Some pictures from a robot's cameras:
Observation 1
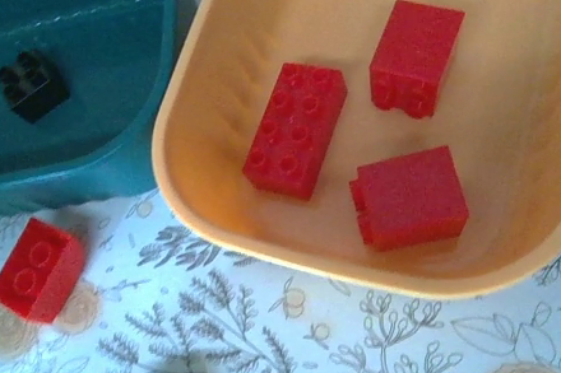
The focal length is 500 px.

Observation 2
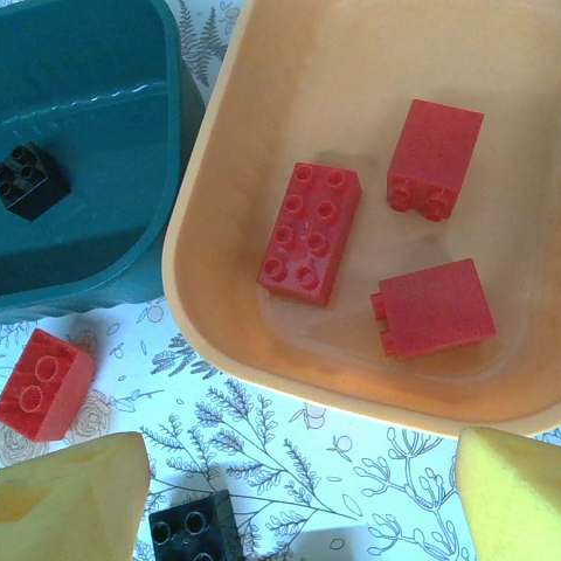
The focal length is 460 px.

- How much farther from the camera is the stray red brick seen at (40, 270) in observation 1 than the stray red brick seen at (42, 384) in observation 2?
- 34 millimeters
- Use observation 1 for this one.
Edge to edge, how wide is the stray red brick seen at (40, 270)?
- 37 millimeters
